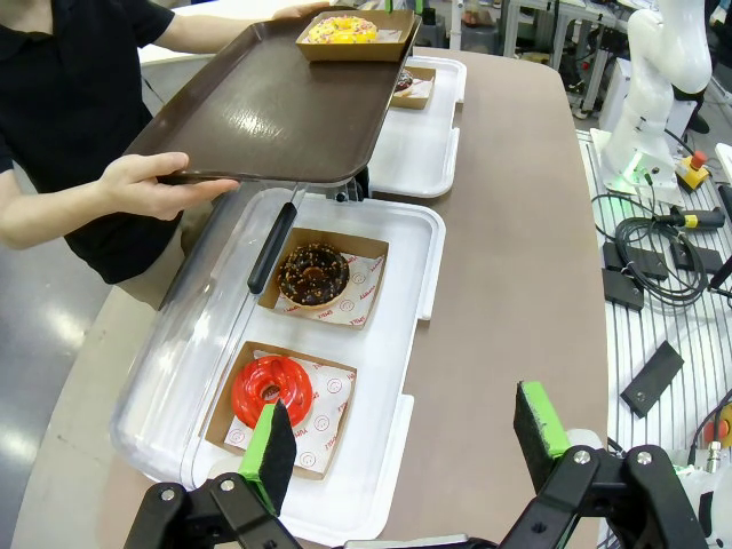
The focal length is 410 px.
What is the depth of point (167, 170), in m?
0.36
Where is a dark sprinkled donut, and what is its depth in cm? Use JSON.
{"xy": [313, 275], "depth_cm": 53.3}
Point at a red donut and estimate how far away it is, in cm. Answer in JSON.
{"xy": [270, 378], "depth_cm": 45.2}
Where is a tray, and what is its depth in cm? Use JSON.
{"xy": [263, 113], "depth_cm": 44.2}
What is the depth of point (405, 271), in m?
0.55
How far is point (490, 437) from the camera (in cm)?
43.2
